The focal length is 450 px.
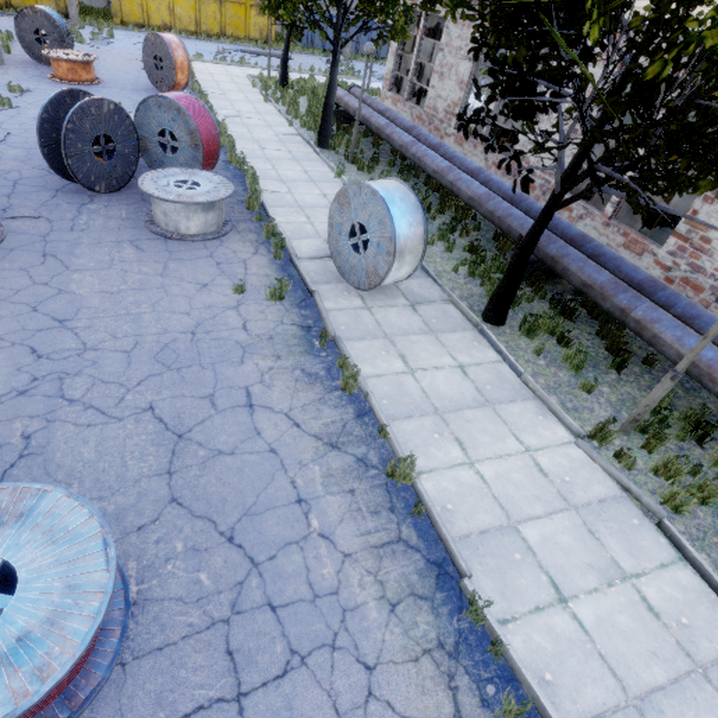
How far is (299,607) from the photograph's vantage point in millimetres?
4424

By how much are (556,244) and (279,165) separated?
931cm

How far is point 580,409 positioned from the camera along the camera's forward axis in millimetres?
7950

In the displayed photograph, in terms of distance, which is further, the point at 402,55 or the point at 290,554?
the point at 402,55

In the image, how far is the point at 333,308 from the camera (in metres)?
8.95

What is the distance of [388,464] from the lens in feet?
19.0

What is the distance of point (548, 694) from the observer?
4.30m

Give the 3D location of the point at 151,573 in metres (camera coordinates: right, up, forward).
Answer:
(-2.17, -2.25, 4.36)

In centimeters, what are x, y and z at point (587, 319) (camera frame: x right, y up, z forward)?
(508, 83, 1055)

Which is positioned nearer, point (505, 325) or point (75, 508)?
point (75, 508)

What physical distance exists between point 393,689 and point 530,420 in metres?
4.70

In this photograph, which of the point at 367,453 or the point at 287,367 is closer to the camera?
the point at 367,453

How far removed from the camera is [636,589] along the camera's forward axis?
543cm

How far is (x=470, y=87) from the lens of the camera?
17565mm

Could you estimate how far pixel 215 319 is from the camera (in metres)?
7.93

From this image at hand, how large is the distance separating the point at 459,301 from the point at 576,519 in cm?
509

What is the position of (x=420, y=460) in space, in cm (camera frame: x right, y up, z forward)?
(85, -146, 631)

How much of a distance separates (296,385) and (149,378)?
2.22m

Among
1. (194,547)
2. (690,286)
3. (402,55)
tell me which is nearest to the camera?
(194,547)

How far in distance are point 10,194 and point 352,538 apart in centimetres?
1127

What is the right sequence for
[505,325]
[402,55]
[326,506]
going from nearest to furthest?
[326,506], [505,325], [402,55]

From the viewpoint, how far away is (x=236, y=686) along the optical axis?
3775 millimetres

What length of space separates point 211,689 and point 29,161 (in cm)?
1388
